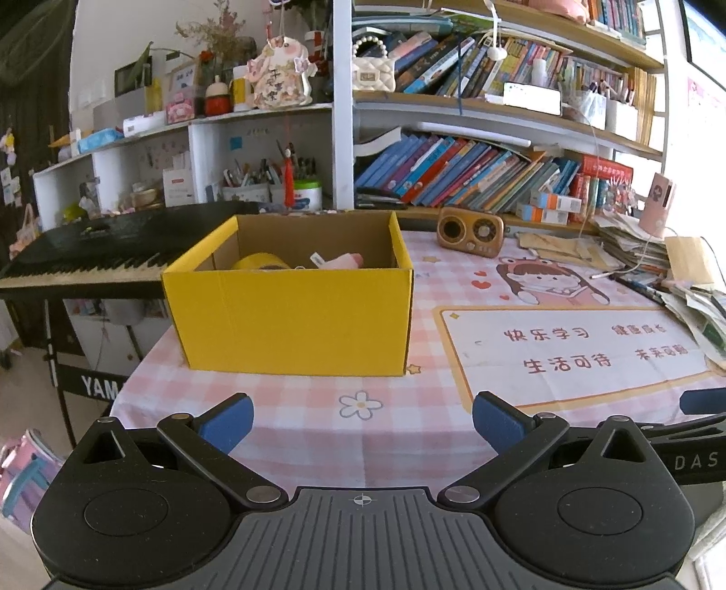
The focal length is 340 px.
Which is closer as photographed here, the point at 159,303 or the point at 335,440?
the point at 335,440

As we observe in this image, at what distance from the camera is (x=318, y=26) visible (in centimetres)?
67.7

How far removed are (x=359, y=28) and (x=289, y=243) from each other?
55.8 centimetres

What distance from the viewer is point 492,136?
719mm

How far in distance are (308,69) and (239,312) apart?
0.621 m

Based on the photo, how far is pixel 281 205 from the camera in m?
0.879

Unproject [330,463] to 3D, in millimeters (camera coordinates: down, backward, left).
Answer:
(140, -296, 32)

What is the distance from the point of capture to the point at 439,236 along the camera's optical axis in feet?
2.201

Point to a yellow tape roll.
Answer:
[261, 262]

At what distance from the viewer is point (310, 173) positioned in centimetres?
91.6

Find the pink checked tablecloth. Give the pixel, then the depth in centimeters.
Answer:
(318, 409), 30.1 centimeters

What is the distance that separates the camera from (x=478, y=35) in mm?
581

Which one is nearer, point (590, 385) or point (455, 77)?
point (590, 385)

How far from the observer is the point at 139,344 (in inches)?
41.62

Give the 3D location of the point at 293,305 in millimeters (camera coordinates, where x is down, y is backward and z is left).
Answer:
(-7, -296, 62)

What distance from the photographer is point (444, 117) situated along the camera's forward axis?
80.9cm

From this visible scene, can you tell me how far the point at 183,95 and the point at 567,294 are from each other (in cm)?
101.6

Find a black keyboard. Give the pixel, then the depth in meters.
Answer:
(91, 254), 0.636 meters

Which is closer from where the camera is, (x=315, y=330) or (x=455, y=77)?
(x=315, y=330)

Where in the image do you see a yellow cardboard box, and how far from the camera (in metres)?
[291,313], 0.300 metres

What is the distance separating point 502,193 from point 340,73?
0.506 m
